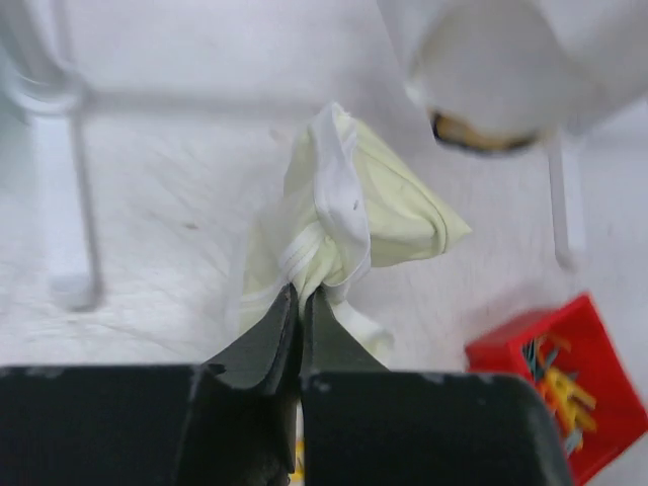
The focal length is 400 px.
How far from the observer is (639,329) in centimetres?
50.7

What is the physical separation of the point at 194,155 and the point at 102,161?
0.079m

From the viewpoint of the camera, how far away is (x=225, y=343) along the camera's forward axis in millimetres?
349

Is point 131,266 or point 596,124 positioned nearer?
point 131,266

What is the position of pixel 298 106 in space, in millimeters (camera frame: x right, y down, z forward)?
(-25, -150, 424)

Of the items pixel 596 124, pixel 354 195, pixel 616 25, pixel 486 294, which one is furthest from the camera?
pixel 596 124

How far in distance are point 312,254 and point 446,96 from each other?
0.203 meters

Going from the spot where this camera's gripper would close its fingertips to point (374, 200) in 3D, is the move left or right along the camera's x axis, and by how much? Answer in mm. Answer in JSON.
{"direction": "right", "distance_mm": 26}

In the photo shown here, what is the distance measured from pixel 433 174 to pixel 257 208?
0.691ft

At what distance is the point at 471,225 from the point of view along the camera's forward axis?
1.509ft

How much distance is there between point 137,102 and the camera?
37.1 cm

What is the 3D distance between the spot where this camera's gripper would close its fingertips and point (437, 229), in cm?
5.8

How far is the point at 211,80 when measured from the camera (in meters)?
0.399

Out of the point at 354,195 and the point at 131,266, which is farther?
the point at 131,266

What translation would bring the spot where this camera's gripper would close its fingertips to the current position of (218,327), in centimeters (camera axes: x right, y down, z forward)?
(-8.6, 5.3, 20.1)

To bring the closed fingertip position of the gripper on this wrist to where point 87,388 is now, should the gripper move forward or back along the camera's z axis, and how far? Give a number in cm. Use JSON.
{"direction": "back", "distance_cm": 11.7}

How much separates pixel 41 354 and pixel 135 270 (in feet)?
0.304

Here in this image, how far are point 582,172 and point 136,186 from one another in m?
0.558

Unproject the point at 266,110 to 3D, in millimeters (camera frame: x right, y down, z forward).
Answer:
(-57, -142, 412)

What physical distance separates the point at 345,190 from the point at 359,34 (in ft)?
1.329

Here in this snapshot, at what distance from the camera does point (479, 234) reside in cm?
46.2

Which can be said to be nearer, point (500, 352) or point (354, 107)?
point (500, 352)

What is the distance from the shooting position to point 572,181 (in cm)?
50.4

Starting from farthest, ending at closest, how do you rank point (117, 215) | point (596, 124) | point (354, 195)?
point (596, 124) → point (117, 215) → point (354, 195)

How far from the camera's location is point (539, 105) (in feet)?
0.780

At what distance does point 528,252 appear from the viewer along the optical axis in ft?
1.569

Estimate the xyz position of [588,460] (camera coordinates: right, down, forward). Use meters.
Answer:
(0.268, 0.214, 0.395)
